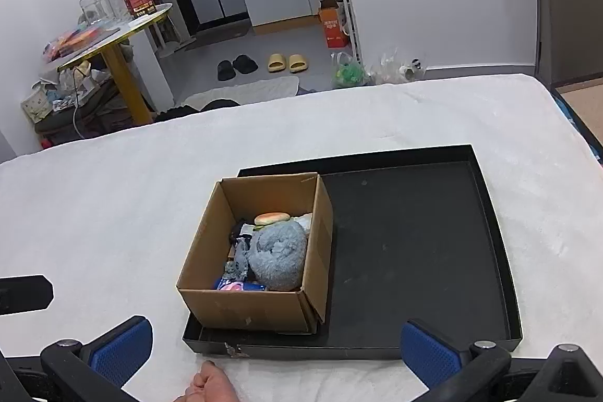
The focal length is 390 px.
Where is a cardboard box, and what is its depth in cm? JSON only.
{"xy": [258, 305], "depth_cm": 41.3}
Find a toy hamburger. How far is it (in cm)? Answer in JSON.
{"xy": [273, 219], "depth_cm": 52.6}
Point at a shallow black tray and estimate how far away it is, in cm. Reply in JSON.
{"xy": [420, 247], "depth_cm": 48.9}
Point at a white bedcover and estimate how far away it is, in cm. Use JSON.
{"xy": [98, 206], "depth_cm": 79.5}
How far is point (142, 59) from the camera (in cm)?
183.5
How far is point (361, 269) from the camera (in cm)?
49.4
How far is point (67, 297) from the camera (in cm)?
61.6
